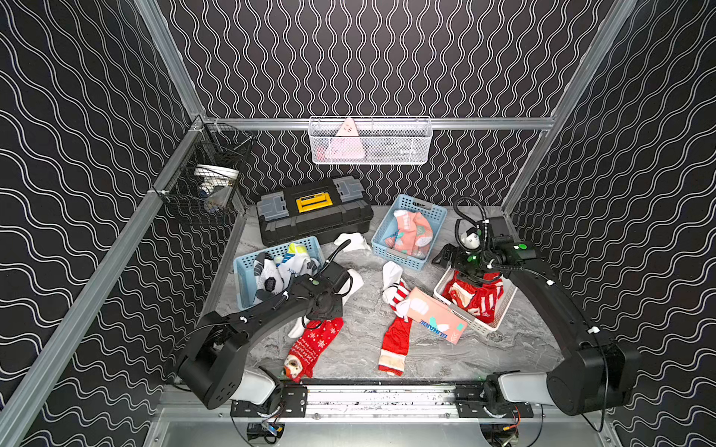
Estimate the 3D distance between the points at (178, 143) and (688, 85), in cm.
124.0
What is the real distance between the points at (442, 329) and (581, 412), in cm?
45.5
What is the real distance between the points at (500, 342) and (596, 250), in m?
0.38
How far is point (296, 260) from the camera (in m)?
0.96
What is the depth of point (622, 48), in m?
0.72
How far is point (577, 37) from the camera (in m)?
0.77
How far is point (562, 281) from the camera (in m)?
0.93
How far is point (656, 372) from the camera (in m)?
0.61
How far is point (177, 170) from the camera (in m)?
0.78
